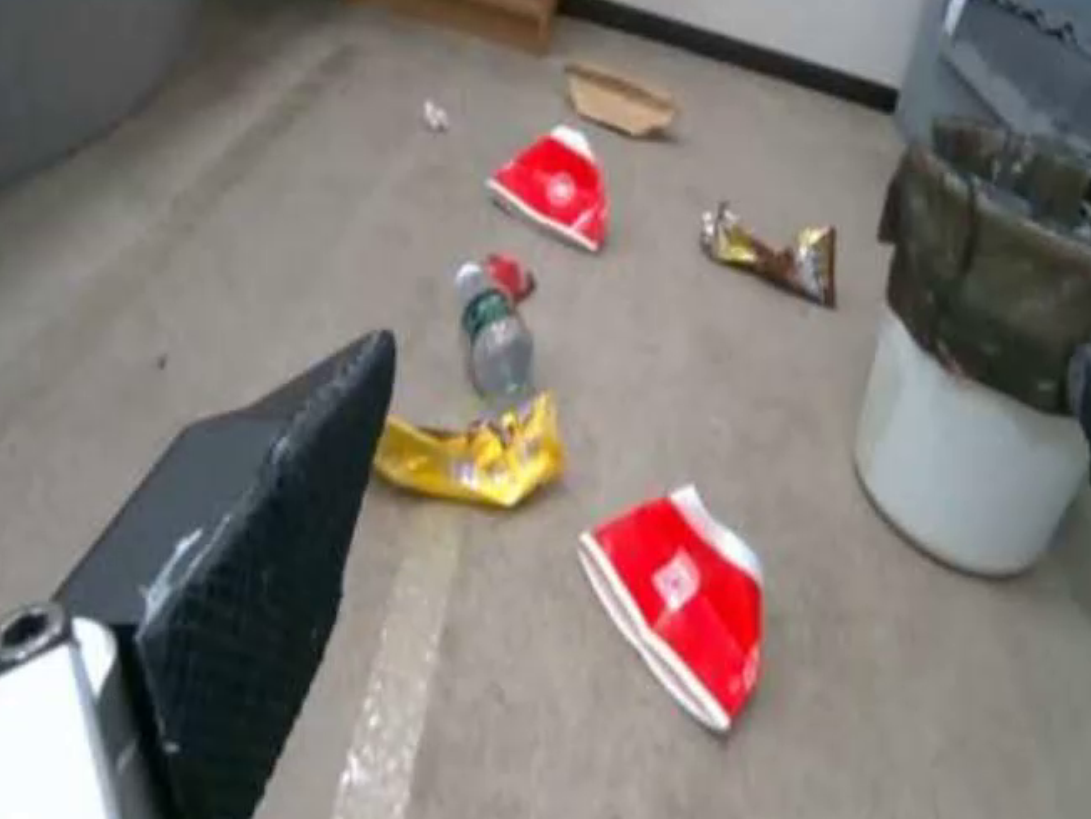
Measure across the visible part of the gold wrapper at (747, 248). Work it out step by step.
Physical size ≈ 17.8 cm
Edge pixels: (701, 238), (833, 267)
Apparent size = sqrt((833 - 701)^2 + (267 - 238)^2) = 135 px
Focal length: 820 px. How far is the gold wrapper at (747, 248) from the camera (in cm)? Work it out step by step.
Distance = focal length * physical size / apparent size = 820 * 17.8 / 135 = 108.1 cm
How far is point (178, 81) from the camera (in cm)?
109.7
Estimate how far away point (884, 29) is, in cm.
186.5
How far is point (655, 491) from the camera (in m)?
0.73
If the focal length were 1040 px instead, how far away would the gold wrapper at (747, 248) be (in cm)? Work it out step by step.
Distance = focal length * physical size / apparent size = 1040 * 17.8 / 135 = 137.1 cm
